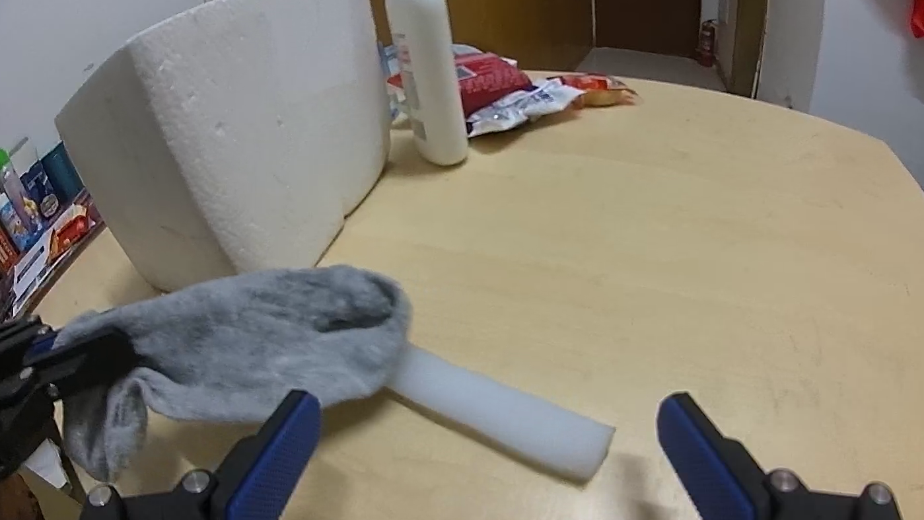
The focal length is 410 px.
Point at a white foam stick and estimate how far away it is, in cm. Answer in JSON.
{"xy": [506, 420], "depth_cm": 13.3}
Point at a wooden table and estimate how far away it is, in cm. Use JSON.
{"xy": [685, 238], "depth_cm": 20.9}
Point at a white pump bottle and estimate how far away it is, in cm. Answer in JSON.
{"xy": [425, 60], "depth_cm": 23.5}
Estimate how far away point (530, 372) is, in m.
0.161
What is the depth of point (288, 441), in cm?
8.6
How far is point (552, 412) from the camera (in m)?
0.135
